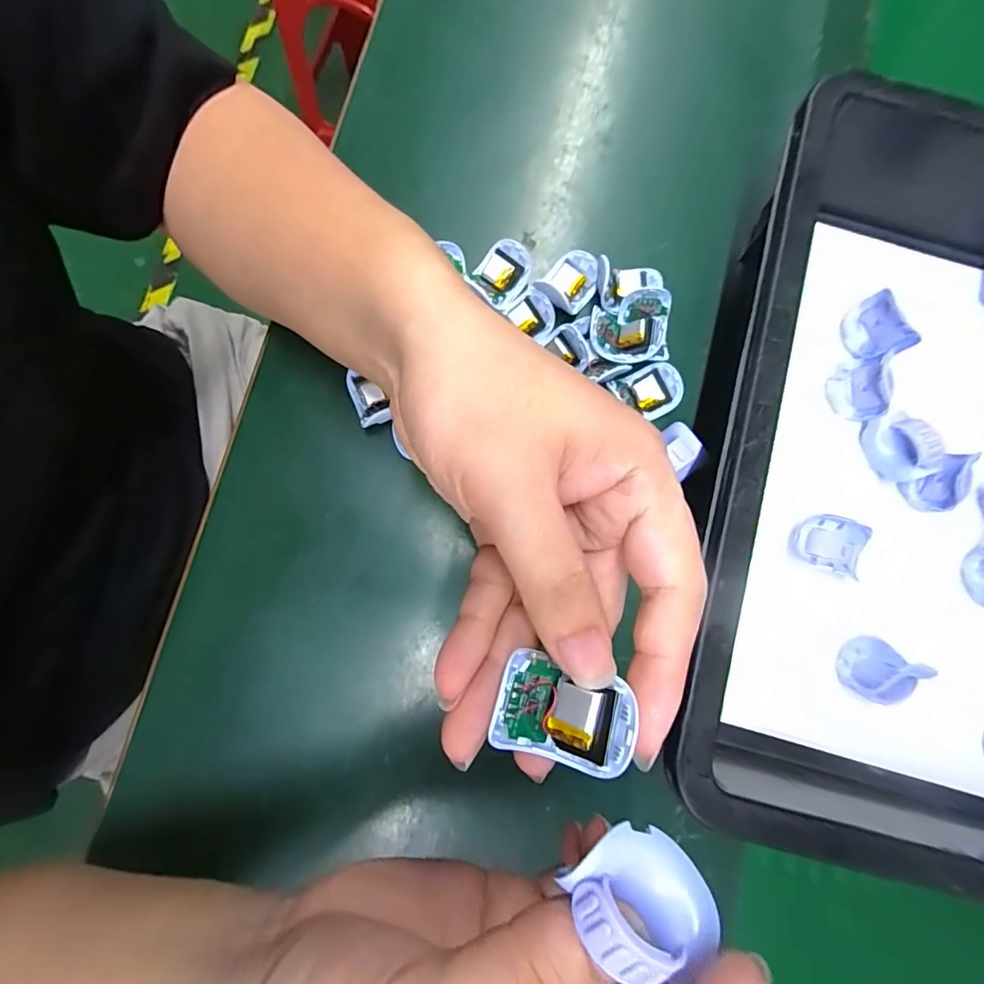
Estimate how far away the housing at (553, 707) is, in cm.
15.1
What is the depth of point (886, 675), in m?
0.25
